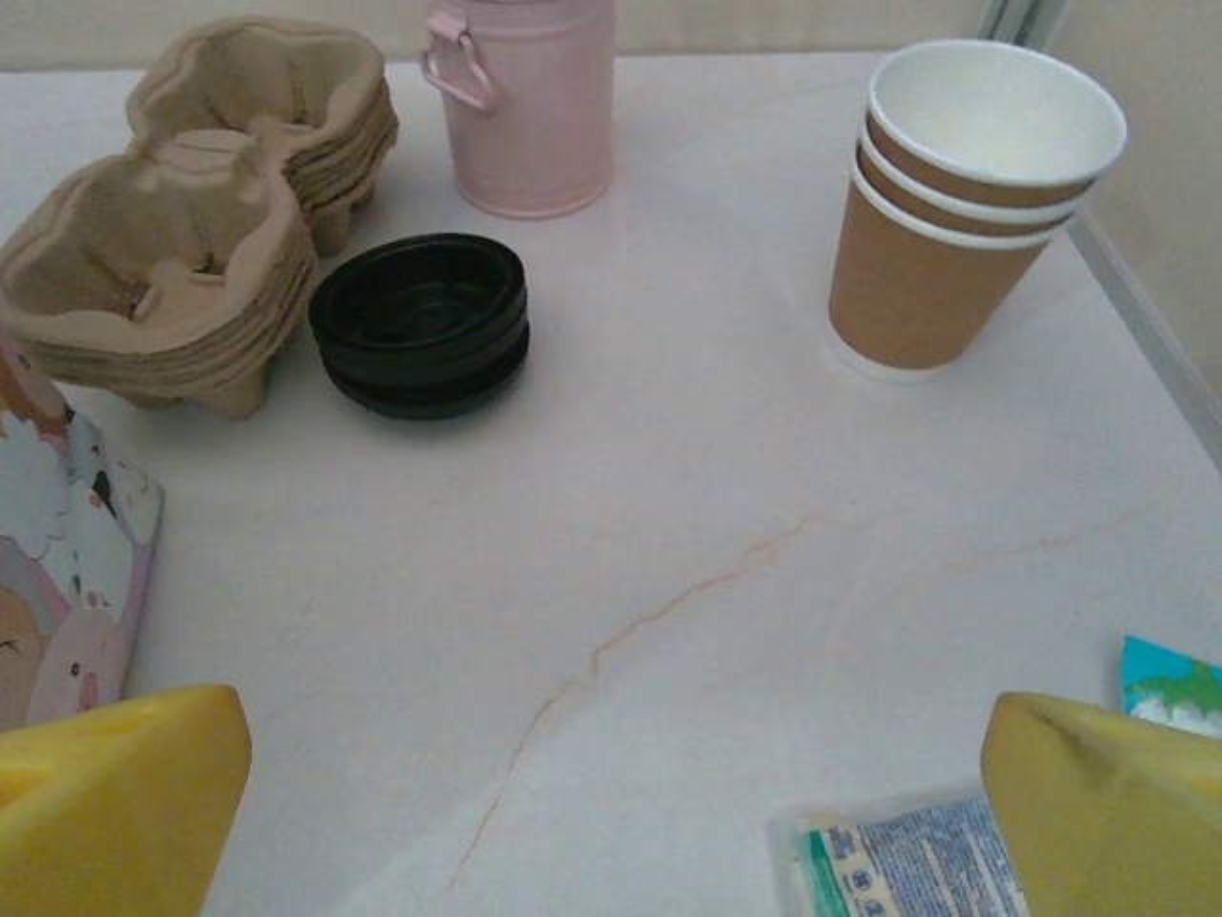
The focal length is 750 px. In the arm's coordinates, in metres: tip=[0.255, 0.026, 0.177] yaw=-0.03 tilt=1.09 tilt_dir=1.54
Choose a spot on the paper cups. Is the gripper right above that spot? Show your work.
Paper cups: pixel (965, 211)
Going straight down, the gripper lands at: (604, 883)
Gap right in the picture ≈ 0.119 m
Gap up in the picture ≈ 0.192 m
Picture right, in the arm's axes = (cos(yaw), sin(yaw)) = (cos(-0.03), sin(-0.03)) = (1.000, -0.030)
Picture up, in the arm's axes = (-sin(yaw), cos(yaw)) = (0.030, 1.000)
Move = gap right × picture right + gap up × picture up = 0.119 × (1.000, -0.030) + 0.192 × (0.030, 1.000) = (0.125, 0.188) m
New position = tip + move = (0.255, 0.026) + (0.125, 0.188) = (0.380, 0.214) m
Distance to move = √(0.125² + 0.188²) = 0.226 m
Lined up (within 0.02 m)? 0.226 ≥ 0.02, so no
